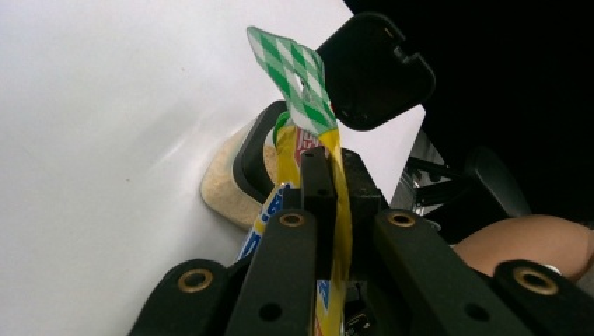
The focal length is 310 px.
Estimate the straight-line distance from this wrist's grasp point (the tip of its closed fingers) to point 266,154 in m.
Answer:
0.090

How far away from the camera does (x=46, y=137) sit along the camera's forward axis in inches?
7.74

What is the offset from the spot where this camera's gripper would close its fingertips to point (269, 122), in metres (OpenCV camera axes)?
(-0.028, -0.033, 0.093)

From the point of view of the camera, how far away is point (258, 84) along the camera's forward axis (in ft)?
1.024

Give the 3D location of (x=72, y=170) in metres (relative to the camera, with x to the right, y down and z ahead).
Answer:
(-0.149, 0.001, 0.201)

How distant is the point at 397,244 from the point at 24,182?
0.223 metres

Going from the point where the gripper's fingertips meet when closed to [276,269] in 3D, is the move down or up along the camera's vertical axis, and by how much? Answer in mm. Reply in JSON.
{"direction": "down", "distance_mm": 18}

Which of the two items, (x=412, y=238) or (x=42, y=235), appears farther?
(x=42, y=235)

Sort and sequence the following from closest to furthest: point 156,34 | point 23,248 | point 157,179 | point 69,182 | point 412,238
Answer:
point 412,238 < point 23,248 < point 69,182 < point 157,179 < point 156,34

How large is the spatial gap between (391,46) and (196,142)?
0.552 feet

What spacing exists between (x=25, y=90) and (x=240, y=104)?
0.512 feet

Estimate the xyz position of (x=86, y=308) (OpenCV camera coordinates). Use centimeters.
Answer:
(-13.1, 8.7, 18.7)

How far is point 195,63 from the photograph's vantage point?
275mm

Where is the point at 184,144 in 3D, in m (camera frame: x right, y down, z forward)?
(-0.093, -0.019, 0.251)

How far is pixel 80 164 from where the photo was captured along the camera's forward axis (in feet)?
0.670

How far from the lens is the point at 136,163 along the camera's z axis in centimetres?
22.5

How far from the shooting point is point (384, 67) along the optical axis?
0.193 metres

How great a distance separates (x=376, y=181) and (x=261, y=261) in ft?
1.118

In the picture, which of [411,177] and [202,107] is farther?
[411,177]

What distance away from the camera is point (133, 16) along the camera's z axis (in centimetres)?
25.2

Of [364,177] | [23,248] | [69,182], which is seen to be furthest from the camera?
[69,182]

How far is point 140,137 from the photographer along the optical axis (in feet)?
0.759

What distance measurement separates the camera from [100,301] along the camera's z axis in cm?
19.2

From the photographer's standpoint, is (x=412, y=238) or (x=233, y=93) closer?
(x=412, y=238)

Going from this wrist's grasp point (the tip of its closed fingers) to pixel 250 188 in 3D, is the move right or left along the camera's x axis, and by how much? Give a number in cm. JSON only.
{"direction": "left", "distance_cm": 3.9}

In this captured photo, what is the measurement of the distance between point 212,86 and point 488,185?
37.7cm

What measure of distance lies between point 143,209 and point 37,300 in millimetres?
76
